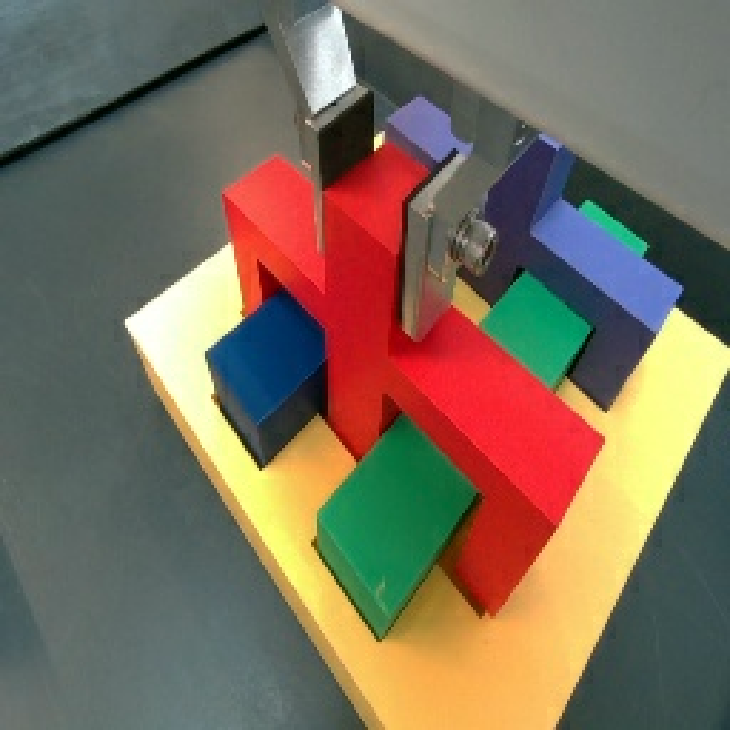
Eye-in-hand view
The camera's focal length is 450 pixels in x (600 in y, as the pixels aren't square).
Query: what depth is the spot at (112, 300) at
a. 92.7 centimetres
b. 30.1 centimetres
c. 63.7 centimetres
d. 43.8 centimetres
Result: b
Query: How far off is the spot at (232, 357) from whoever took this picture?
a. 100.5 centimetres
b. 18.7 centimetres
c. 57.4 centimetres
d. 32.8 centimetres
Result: b
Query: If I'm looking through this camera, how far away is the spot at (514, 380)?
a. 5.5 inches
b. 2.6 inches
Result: a
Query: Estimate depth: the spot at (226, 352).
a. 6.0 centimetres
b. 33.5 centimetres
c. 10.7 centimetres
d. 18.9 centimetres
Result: d
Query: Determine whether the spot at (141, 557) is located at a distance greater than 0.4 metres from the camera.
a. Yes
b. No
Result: b
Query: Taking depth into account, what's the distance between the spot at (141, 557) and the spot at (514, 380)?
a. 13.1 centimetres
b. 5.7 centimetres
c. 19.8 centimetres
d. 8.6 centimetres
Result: c
